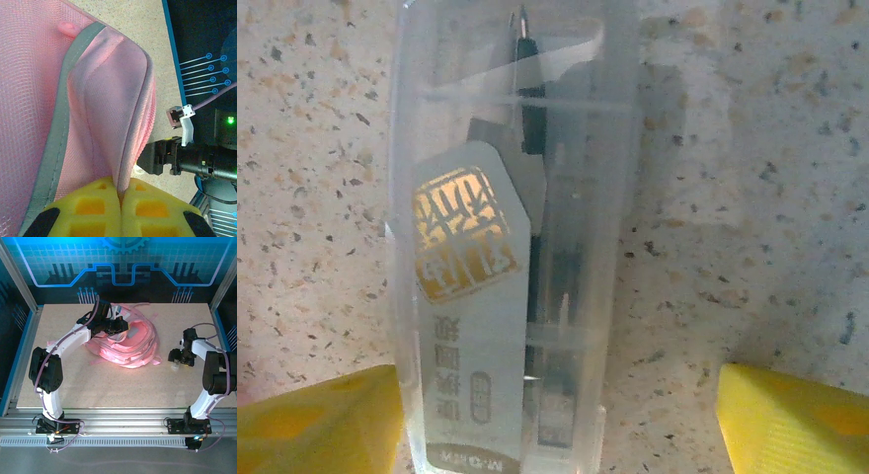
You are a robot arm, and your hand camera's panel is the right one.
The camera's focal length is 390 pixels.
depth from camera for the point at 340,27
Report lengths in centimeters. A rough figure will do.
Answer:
Roughly 8 cm.
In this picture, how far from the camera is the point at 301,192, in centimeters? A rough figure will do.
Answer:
Roughly 9 cm.
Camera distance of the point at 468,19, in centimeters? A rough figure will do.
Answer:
Roughly 8 cm.
